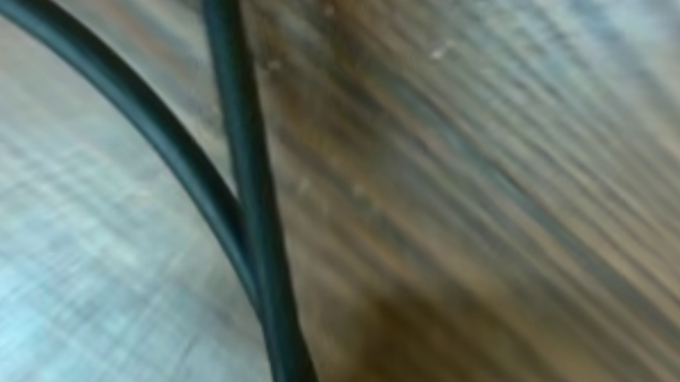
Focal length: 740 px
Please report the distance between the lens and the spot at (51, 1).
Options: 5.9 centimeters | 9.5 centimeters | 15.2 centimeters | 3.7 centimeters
9.5 centimeters
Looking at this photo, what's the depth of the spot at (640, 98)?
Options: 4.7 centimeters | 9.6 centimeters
9.6 centimeters
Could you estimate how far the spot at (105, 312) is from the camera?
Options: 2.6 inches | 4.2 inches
4.2 inches
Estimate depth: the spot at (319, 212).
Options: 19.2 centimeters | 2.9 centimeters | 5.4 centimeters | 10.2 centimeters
10.2 centimeters
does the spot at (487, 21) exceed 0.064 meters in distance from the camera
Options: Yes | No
Yes
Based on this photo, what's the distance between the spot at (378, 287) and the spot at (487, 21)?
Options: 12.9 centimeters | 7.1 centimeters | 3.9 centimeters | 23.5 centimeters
3.9 centimeters
